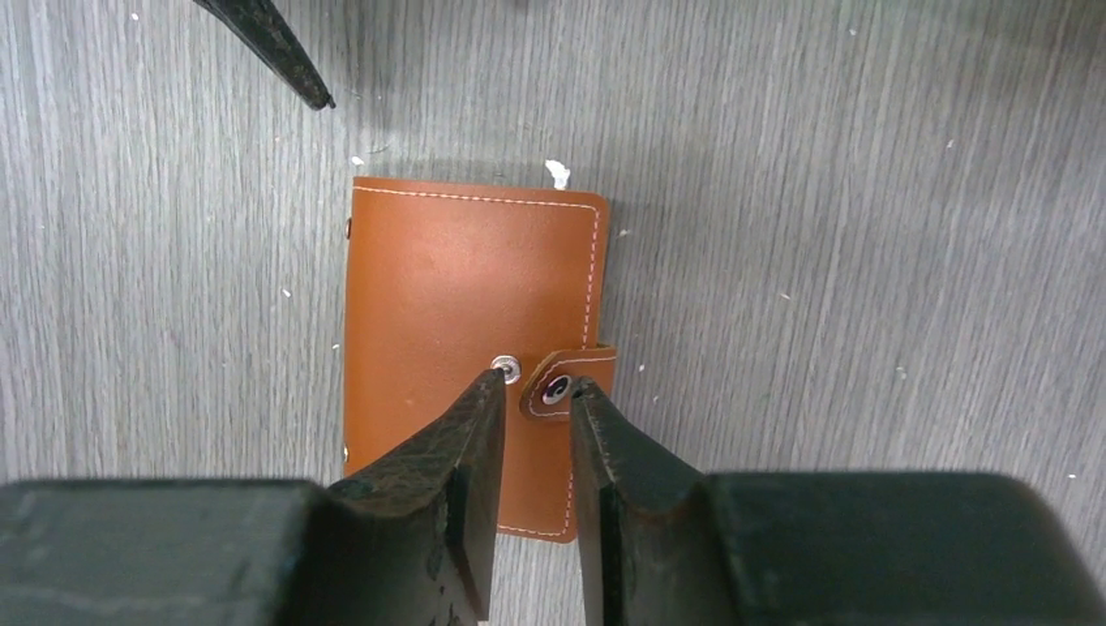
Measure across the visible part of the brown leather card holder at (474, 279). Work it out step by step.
True span ≈ 8.1 cm
Edge pixels: (345, 351), (613, 369)
Apparent span = √((613 - 345)² + (369 - 351)²) = 269 px
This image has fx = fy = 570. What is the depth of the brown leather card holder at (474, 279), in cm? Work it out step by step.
Depth = focal length · true span / apparent span = 570 · 8.1 / 269 = 17.2 cm
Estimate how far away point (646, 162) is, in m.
0.174
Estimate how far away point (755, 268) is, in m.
0.180
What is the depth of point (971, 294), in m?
0.180
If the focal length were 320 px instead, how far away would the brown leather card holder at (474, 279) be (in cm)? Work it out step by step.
Depth = focal length · true span / apparent span = 320 · 8.1 / 269 = 9.6 cm
